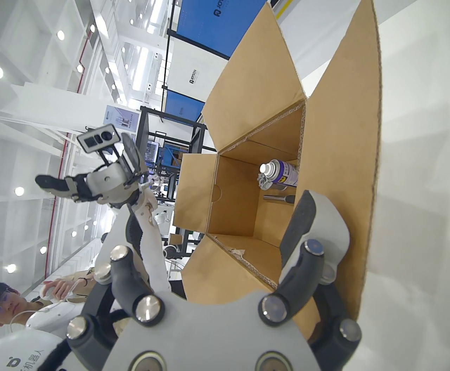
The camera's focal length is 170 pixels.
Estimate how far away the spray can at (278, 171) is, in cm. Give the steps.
Actual size ≈ 4.6 cm
Edges: (276, 183), (281, 161)
Apparent size = sqrt((281 - 276)^2 + (183 - 161)^2) = 23 px
Depth = focal length * actual size / apparent size = 170 * 4.6 / 23 = 34.0 cm
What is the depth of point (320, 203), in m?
0.084
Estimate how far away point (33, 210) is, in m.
3.692
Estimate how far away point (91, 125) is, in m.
3.193
